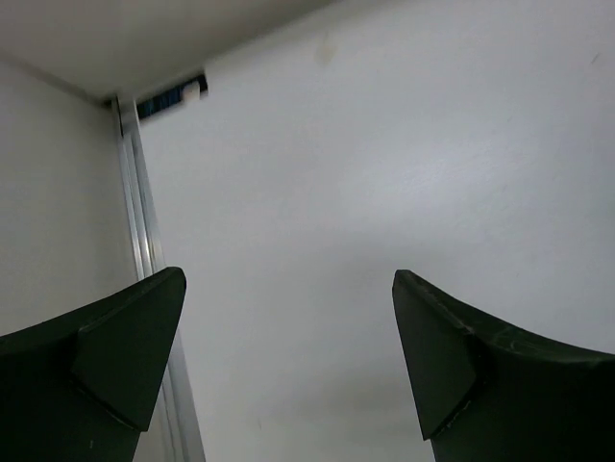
Distance of the metal rail near (145, 250) from the lens?
=> 53.1 centimetres
Give me the depth of the point at (167, 312).
=> 13.2 centimetres
depth from camera for the point at (407, 49)
=> 40.9 centimetres
